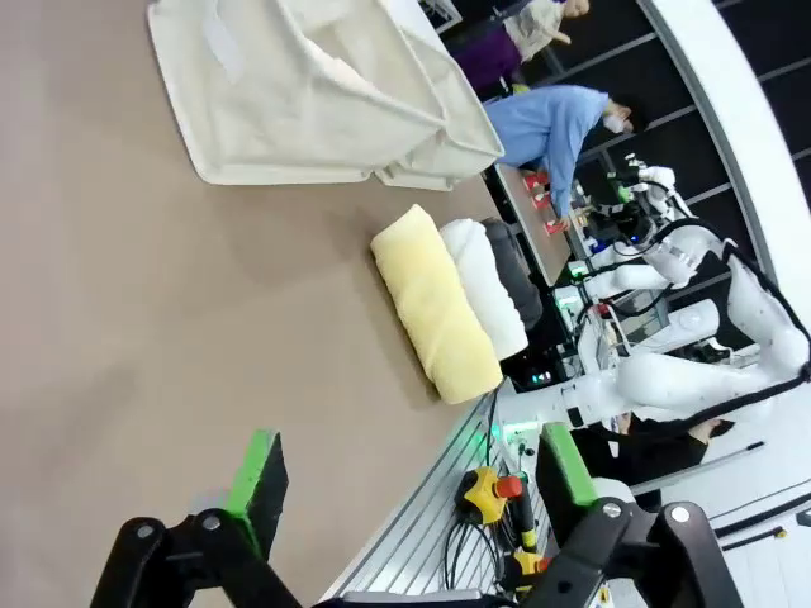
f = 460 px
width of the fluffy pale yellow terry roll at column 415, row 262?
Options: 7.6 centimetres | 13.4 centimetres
7.6 centimetres
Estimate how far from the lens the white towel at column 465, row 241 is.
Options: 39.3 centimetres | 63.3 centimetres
63.3 centimetres
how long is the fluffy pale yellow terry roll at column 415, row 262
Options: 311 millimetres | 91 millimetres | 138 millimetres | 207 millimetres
207 millimetres
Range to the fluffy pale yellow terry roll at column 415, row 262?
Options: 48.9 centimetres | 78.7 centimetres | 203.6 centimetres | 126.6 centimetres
48.9 centimetres
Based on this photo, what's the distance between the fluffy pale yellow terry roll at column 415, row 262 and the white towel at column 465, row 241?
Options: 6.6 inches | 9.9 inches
6.6 inches
